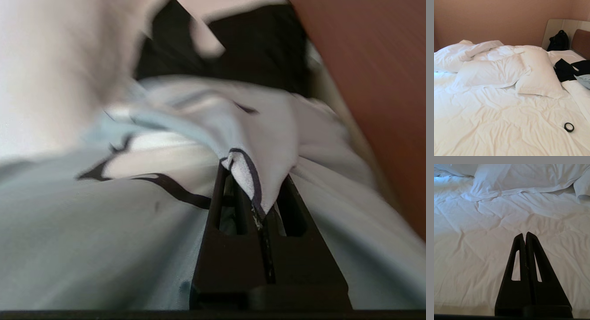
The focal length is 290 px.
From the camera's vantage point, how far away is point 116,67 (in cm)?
79.4

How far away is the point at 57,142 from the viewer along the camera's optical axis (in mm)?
558

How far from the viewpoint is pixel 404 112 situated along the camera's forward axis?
380mm

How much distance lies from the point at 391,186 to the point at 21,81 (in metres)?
0.68

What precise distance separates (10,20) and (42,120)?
0.799 ft

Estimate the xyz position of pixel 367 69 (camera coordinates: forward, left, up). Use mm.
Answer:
(457, -257, 150)

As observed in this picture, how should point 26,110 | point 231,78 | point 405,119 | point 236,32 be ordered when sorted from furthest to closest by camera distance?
point 236,32
point 231,78
point 26,110
point 405,119

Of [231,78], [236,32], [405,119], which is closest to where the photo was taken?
[405,119]

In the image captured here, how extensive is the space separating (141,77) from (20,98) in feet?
0.95

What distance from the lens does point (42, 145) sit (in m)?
0.55

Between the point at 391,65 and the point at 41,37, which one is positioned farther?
the point at 41,37

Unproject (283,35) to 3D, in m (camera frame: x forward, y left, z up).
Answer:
(0.781, -0.195, 0.346)

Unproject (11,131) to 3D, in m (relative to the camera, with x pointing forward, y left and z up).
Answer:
(0.533, 0.362, 0.050)

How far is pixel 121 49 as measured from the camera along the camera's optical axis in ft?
2.75

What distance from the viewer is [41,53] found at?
23.48 inches

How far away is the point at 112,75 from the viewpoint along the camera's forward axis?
30.28 inches

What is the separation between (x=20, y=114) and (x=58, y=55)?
157mm

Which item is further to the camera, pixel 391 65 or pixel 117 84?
pixel 117 84

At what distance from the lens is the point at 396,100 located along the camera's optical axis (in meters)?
0.39

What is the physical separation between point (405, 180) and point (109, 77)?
2.292ft

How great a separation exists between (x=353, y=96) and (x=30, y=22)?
67.7 centimetres

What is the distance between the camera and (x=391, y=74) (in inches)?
15.78

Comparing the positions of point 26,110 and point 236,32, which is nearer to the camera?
point 26,110
